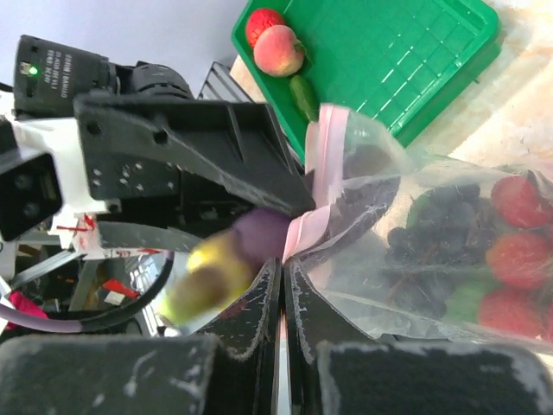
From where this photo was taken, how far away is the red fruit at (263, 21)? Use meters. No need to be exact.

It's 0.57 meters away.

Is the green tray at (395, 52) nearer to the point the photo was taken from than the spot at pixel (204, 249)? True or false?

False

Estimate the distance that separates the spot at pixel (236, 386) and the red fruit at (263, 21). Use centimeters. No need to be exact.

~61 centimeters

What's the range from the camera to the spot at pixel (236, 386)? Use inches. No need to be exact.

It's 2 inches away.

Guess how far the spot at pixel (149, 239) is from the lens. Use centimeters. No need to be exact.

I'd estimate 22 centimeters.

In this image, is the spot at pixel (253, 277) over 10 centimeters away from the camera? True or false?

True

